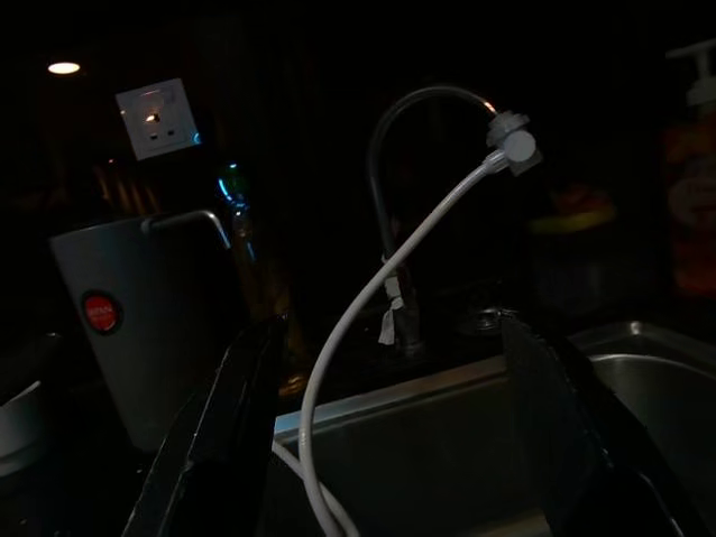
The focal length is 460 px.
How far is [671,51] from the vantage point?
46.7 centimetres

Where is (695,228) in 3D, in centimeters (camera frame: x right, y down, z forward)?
(35.5, -4.3, 47.9)

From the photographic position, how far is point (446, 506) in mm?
506

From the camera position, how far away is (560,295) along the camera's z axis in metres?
0.560

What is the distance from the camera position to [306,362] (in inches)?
21.36

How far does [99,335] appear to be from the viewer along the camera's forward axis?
0.444m

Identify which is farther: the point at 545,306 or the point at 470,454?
the point at 545,306

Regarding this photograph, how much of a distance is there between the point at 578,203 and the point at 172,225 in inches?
17.29

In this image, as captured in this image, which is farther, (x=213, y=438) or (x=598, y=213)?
(x=598, y=213)

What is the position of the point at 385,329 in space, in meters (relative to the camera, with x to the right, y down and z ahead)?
(0.032, 0.070, 0.538)

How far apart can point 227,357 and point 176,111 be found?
1.747 feet

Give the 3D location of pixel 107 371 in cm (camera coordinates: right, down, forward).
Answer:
(-25.2, 10.3, 46.0)

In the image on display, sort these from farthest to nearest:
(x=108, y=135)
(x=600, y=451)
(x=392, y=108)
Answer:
(x=108, y=135) > (x=392, y=108) > (x=600, y=451)

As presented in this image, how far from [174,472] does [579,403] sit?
0.061 meters

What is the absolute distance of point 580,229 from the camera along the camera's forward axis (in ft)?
1.726

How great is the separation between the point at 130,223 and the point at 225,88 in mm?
211

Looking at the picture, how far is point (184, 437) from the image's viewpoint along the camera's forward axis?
0.068 metres

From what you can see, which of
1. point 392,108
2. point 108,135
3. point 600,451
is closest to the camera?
point 600,451

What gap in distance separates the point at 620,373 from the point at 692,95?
29.6 centimetres

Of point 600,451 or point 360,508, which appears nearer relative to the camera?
point 600,451

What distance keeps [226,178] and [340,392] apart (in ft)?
0.898

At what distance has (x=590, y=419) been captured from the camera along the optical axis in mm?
70

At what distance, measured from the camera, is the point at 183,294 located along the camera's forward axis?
1.523ft
